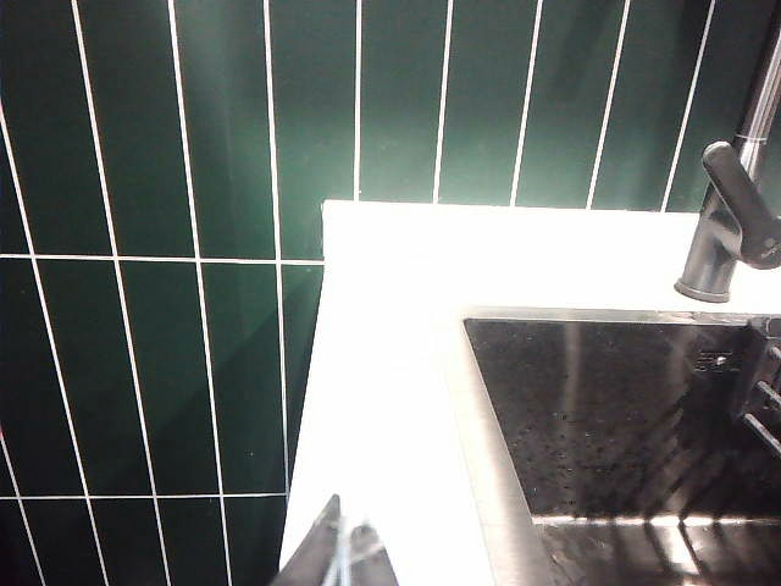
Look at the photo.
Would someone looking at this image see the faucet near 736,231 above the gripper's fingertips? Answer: yes
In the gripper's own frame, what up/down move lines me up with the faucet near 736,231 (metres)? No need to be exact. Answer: down 0.09
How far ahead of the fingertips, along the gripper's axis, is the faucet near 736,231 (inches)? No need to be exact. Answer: 14
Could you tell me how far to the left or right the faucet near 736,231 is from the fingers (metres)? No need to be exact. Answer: right 0.27
